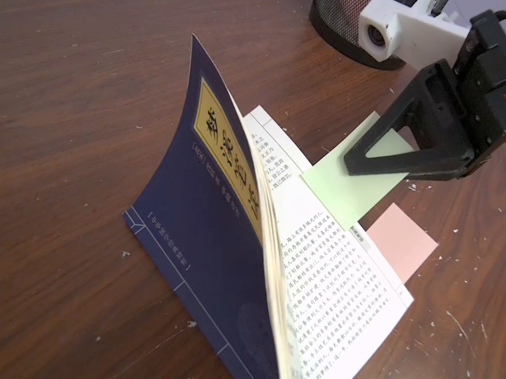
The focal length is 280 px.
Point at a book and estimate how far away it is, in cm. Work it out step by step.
Pixel: (325, 312)
Edges: (173, 291), (307, 185)
Apparent size = sqrt((307 - 173)^2 + (291 - 185)^2) = 171 px
True size ≈ 12.6 cm
Depth = focal length * true size / apparent size = 280 * 12.6 / 171 = 20.6 cm
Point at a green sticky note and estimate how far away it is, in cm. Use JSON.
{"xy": [347, 194], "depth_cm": 21.7}
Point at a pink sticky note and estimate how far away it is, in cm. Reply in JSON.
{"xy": [406, 245], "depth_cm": 27.3}
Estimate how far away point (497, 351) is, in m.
0.246
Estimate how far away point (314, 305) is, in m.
0.199
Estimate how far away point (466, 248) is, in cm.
29.7
